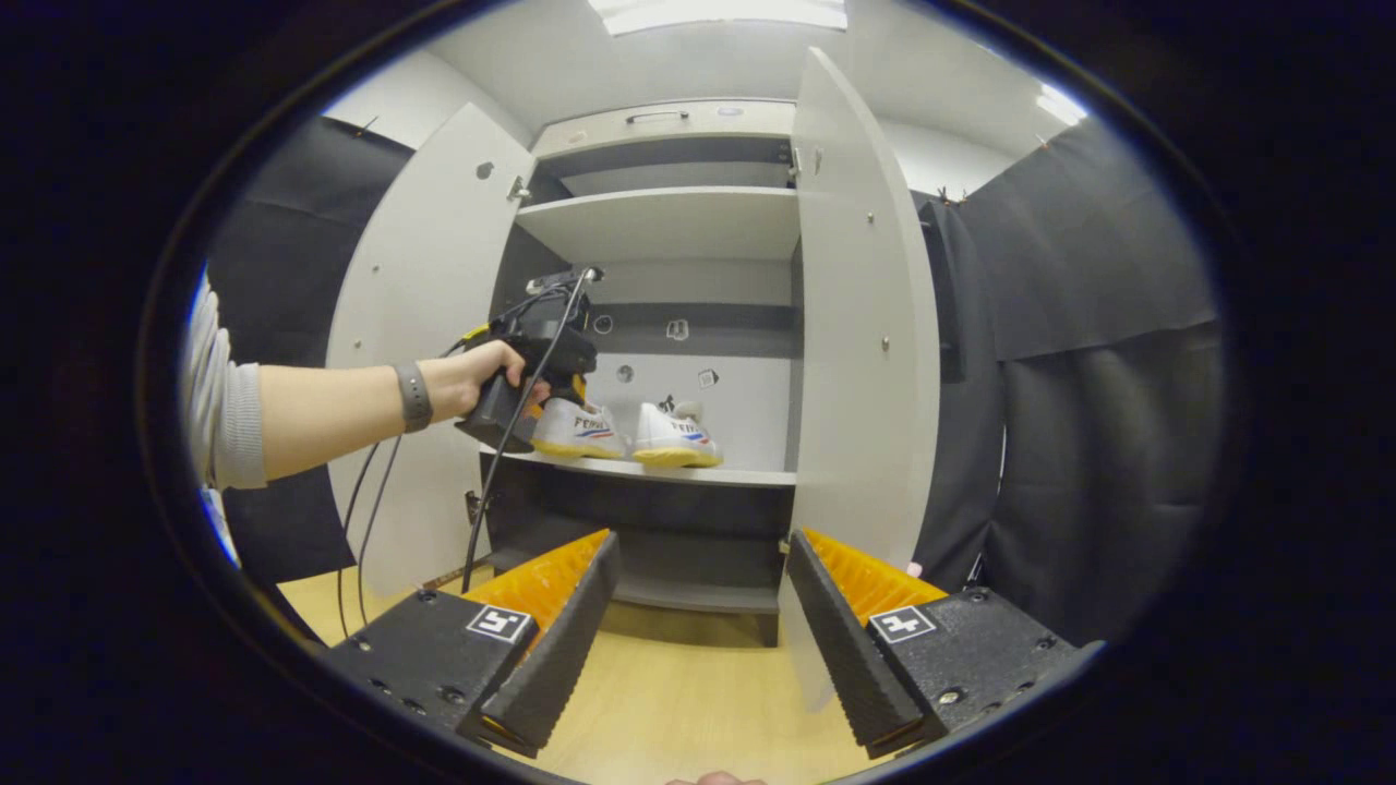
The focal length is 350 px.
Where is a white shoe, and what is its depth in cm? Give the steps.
Location: (676, 443)
Endpoints: (637, 434), (709, 435)
Apparent size = sqrt((709 - 637)^2 + (435 - 434)^2) = 72 px
True size: about 9.1 cm
Distance = focal length * true size / apparent size = 350 * 9.1 / 72 = 44.2 cm
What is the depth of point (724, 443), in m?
0.695
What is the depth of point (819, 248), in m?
0.319
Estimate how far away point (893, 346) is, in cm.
16.5
